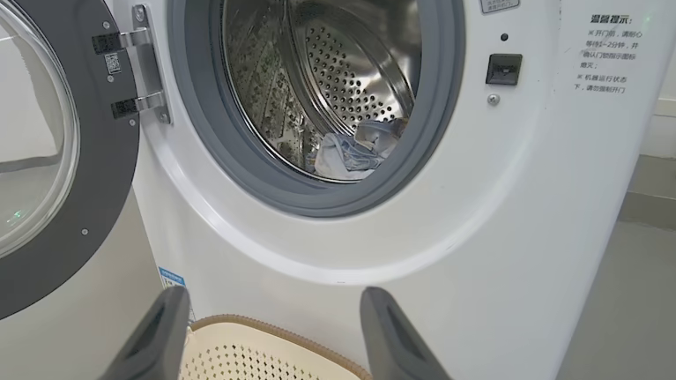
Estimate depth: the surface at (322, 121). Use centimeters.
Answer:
About 67.6cm
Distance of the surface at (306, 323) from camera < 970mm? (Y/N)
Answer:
Y
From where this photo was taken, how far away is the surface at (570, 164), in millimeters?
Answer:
About 334mm
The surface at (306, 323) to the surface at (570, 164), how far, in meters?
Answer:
About 0.348m
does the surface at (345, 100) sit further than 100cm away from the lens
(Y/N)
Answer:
N
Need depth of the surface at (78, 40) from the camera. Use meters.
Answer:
About 0.422m
